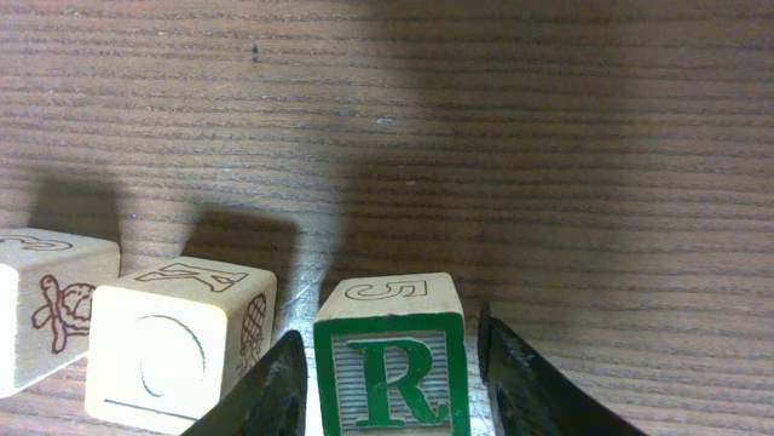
**If this photo were printed on thin paper and held up to a light, would the turtle drawing at (65, 310) look to the right or left of the green-lettered cube at (391, 320) when seen from the back?**
Right.

**Would nudging the turtle drawing at (65, 310) rightward in the camera's view give it more room from the green-lettered cube at (391, 320)?**
No.

